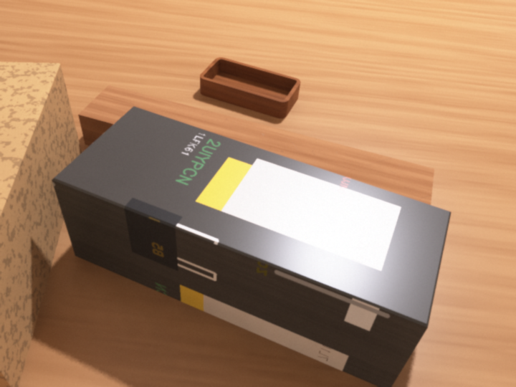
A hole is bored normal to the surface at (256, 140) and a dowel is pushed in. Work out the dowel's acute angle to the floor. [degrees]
90
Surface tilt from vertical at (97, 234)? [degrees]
0
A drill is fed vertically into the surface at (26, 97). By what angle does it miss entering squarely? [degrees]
0
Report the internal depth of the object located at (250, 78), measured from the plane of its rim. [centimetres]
1.1
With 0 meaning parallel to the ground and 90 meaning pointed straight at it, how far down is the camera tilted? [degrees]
45
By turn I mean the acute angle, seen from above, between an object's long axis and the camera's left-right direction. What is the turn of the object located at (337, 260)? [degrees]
23
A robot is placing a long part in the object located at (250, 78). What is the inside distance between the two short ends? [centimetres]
6.1
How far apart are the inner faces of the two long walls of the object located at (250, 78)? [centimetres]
2.8
